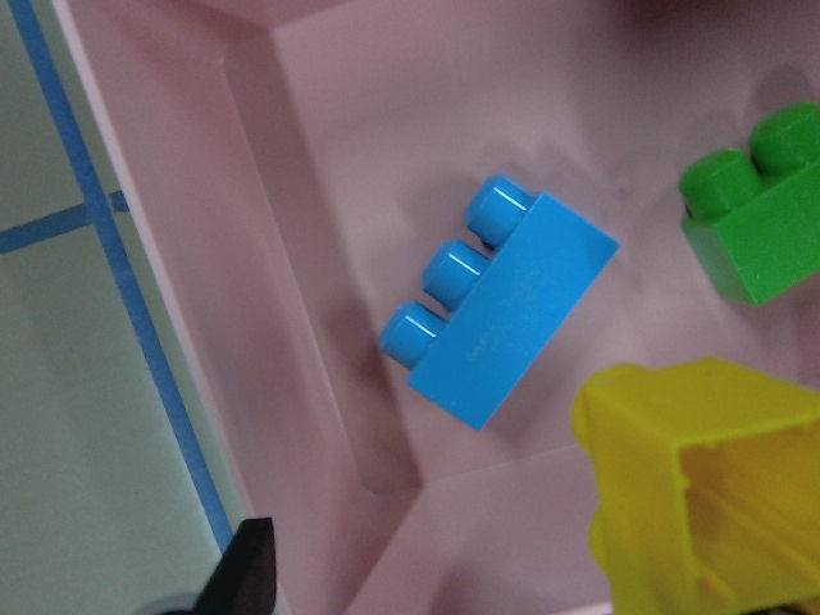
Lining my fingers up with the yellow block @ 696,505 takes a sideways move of 5.5 cm right.
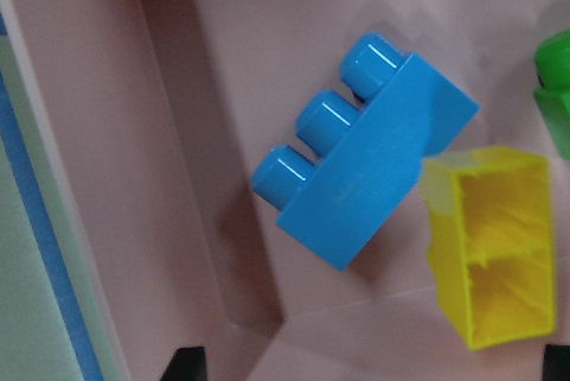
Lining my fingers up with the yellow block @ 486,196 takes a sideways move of 4.9 cm right.
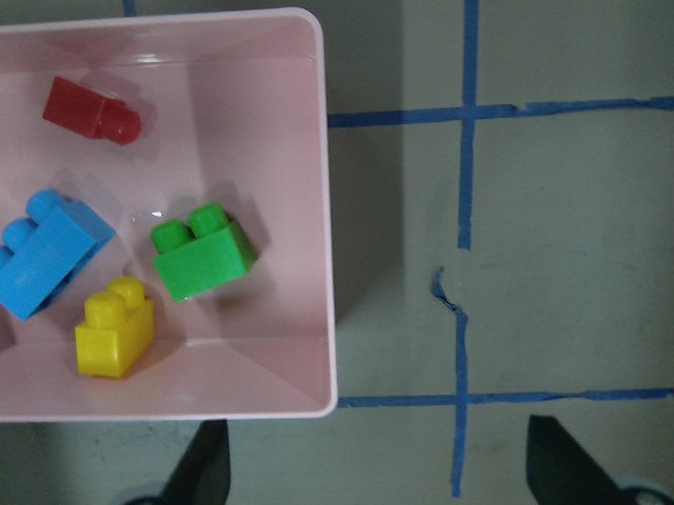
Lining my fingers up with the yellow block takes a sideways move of 17.5 cm left.
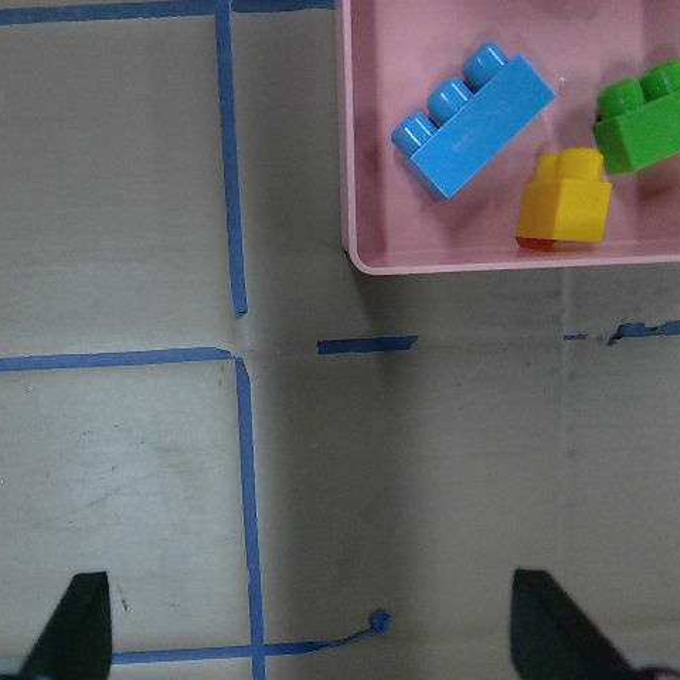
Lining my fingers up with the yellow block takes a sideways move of 17.3 cm right.
